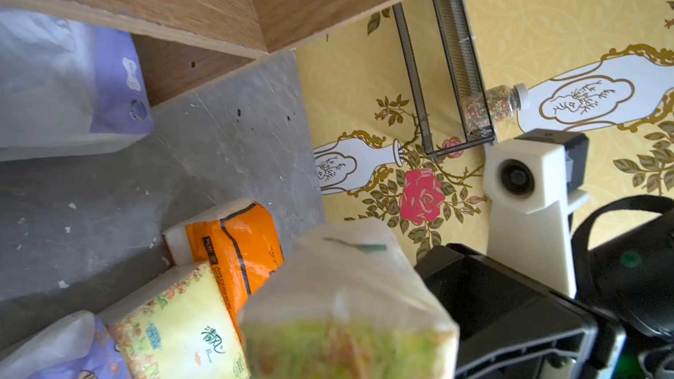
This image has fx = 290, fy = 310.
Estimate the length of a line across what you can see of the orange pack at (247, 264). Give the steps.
Actual span ~ 7.9 cm
Edge pixels: (215, 276), (281, 252)
Apparent span = sqrt((281 - 215)**2 + (276 - 252)**2) = 70 px
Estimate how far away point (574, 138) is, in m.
0.146
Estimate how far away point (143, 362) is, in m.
0.205
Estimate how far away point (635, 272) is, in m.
0.177
